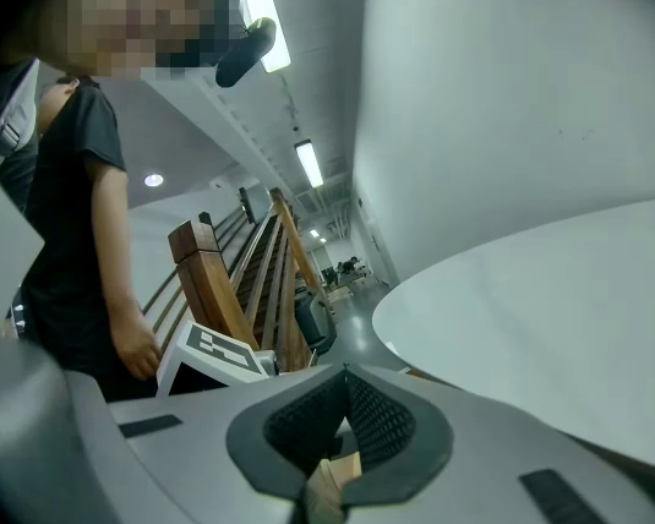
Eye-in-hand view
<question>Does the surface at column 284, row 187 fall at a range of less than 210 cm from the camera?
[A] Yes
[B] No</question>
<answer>B</answer>
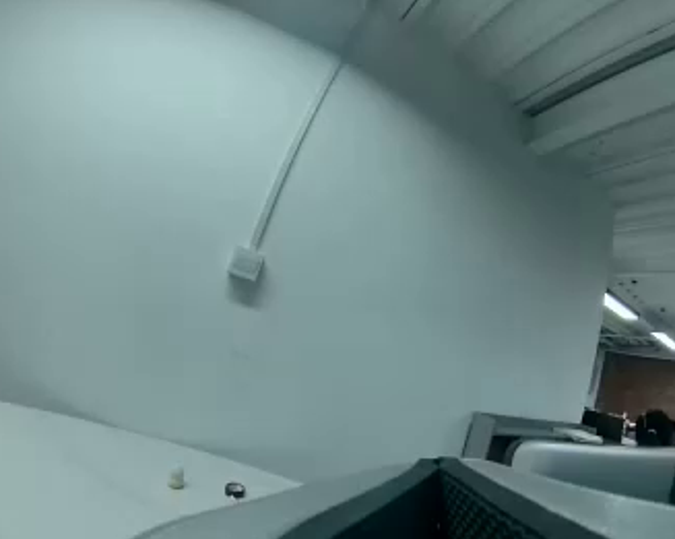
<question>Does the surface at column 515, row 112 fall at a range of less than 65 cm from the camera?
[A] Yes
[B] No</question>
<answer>B</answer>
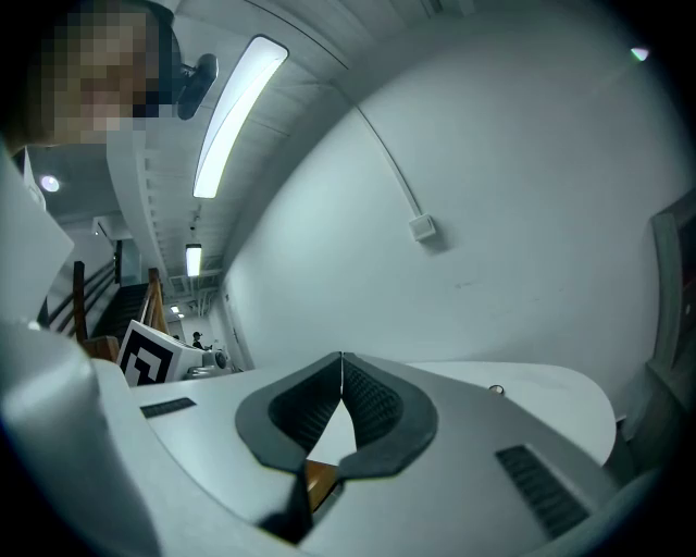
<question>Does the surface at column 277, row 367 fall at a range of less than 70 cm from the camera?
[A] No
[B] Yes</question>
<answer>A</answer>
